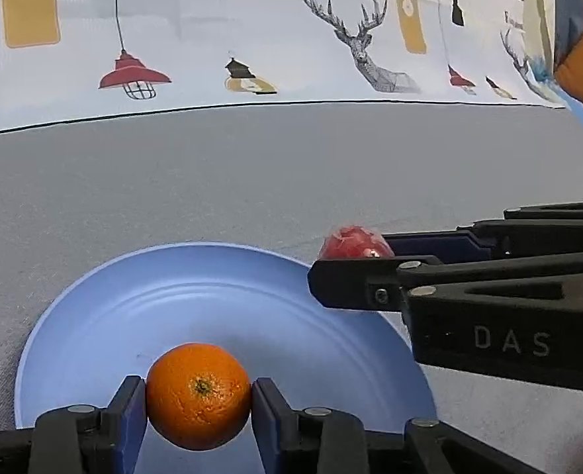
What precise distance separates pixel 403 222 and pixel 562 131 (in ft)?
2.33

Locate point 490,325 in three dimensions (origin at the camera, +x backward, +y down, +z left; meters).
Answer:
(-0.111, 0.020, -0.049)

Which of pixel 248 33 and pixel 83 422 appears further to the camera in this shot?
pixel 248 33

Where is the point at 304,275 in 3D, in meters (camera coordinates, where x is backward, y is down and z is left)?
(-0.288, 0.022, -0.008)

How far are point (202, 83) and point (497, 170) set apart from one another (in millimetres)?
373

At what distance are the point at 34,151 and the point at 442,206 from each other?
0.37 meters

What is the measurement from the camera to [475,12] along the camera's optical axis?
92.0 cm

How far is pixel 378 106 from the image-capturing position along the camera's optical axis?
24.77 inches

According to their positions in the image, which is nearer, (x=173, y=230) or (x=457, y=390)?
(x=457, y=390)

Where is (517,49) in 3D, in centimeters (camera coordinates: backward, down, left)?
(-106.3, -45.6, -56.8)

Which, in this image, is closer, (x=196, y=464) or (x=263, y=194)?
(x=196, y=464)

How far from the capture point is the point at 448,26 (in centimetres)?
86.2

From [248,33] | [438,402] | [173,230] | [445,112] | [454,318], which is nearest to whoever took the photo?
[454,318]

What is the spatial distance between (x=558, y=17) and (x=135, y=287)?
146.7cm

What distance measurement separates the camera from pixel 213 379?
0.14 m

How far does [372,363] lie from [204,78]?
39.1cm

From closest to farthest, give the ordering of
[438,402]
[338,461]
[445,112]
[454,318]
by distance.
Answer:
[338,461], [454,318], [438,402], [445,112]

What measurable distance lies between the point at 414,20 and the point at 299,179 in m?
0.54

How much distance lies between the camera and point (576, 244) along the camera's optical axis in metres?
0.16

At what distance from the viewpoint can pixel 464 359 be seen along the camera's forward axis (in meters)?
0.12

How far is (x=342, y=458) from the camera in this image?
0.08 metres

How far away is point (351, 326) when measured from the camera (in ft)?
0.91

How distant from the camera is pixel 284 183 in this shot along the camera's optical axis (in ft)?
1.34
